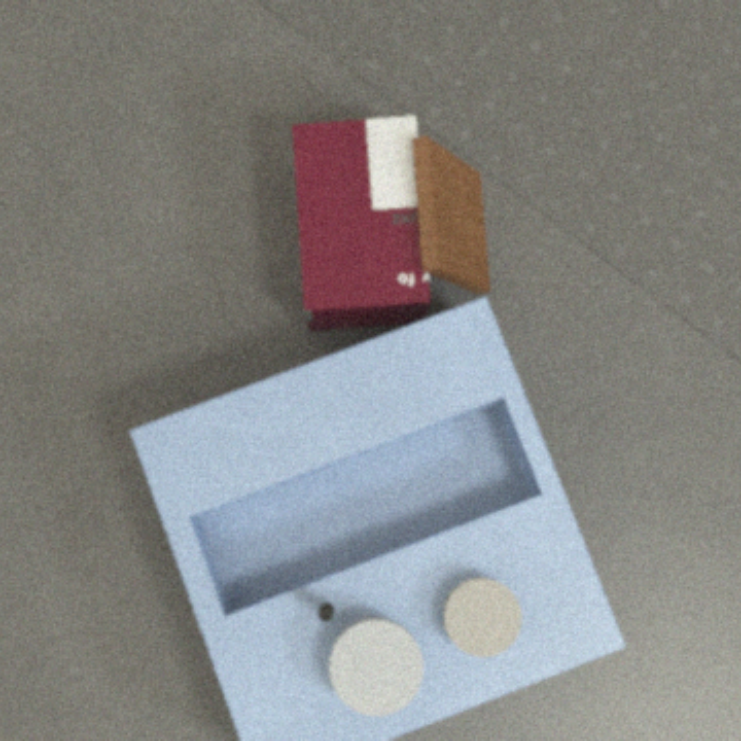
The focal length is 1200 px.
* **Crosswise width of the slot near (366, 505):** 5.0 cm
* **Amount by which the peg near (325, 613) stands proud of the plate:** 2.9 cm
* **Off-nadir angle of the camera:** 7 degrees
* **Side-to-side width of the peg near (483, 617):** 3.5 cm
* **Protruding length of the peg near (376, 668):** 1.9 cm
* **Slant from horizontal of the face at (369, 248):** 0 degrees
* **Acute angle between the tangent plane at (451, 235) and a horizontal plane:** 65 degrees
